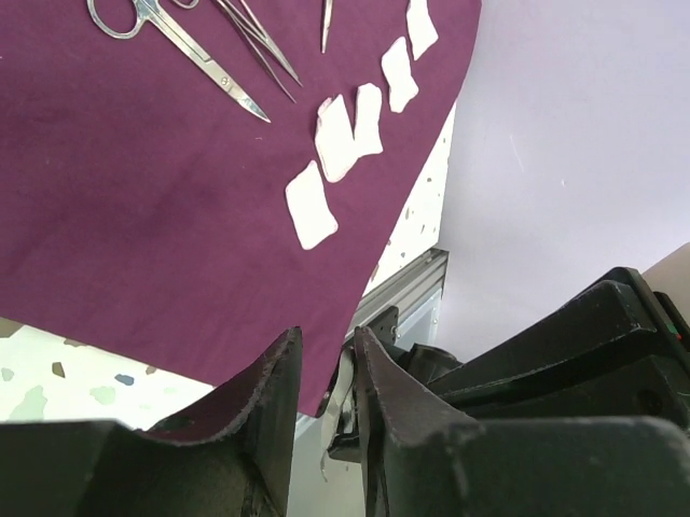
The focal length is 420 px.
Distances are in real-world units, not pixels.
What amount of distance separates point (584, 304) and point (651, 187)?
1.743 feet

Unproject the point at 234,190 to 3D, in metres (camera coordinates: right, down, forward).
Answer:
(-0.088, -0.054, 0.315)

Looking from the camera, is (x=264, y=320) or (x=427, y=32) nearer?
(x=264, y=320)

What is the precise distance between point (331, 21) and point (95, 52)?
204 millimetres

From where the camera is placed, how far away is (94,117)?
8.70 inches

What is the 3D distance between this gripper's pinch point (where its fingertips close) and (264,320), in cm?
25.0

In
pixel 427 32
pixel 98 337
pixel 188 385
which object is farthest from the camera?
pixel 427 32

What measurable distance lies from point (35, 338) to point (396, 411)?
0.778ft

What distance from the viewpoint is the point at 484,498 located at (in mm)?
31

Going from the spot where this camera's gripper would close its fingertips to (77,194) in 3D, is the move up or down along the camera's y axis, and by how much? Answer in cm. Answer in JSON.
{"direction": "up", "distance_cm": 6.1}

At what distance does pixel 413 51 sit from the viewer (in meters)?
0.476

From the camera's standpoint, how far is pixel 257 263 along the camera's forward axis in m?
0.357

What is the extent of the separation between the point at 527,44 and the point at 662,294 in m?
0.550

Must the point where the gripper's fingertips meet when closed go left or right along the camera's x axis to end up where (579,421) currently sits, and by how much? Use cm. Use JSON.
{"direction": "right", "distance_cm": 2.7}

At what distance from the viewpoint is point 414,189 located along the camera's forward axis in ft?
1.943

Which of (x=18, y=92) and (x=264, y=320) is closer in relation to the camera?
(x=18, y=92)

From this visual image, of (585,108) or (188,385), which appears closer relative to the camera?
(188,385)

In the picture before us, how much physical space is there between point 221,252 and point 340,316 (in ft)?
0.689

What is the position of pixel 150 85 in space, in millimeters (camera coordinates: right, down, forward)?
(-117, -102, 241)

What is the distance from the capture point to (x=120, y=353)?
27.1 cm

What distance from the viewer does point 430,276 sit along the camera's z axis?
0.735 meters

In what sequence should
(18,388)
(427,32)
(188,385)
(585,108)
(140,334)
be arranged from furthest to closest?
(585,108) → (427,32) → (188,385) → (140,334) → (18,388)

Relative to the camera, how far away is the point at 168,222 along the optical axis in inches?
10.85

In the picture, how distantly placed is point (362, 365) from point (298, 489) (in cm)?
49.8

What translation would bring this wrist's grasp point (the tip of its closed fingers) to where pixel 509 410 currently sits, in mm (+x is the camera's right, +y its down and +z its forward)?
(67, 31, 8)

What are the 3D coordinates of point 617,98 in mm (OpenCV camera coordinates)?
(351, -217, 550)

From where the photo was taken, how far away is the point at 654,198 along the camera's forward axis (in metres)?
0.562
